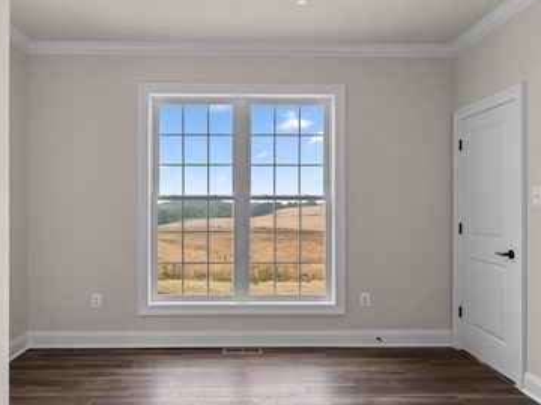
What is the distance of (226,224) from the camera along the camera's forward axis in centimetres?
526

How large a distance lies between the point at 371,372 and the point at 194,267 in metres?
1.84

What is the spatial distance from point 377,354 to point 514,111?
225 centimetres

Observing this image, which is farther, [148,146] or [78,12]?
[148,146]

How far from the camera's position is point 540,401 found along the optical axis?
3.77m

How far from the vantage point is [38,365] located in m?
4.46

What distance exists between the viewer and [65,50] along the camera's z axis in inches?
196

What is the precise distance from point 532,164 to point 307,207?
6.63 ft

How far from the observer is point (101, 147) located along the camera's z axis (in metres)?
5.02

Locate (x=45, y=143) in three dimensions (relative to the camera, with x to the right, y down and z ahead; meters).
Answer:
(-2.01, -0.53, 4.98)

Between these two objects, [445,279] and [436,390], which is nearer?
[436,390]

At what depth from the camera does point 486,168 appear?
463 centimetres

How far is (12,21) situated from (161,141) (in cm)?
158

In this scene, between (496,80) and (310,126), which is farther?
(310,126)

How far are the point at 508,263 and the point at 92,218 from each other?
3.43 m

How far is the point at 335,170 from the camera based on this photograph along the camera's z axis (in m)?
5.20

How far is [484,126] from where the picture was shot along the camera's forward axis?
4.65 m

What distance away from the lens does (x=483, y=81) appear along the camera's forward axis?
4668 mm

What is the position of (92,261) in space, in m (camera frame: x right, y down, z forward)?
(-1.60, 0.53, 5.01)

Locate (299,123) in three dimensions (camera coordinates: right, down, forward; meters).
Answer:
(0.27, -0.74, 5.31)

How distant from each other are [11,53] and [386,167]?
339cm
